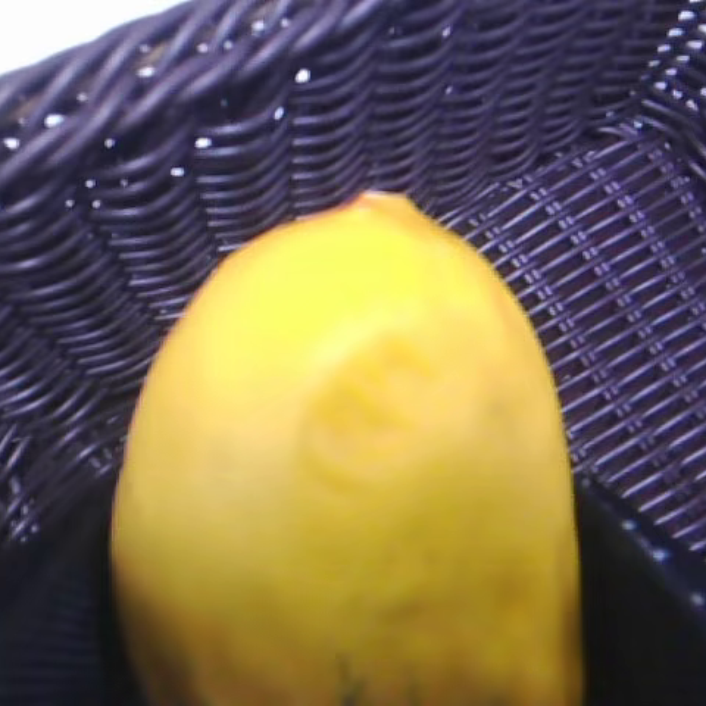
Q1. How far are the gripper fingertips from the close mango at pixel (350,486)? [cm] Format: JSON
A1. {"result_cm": 3.6}

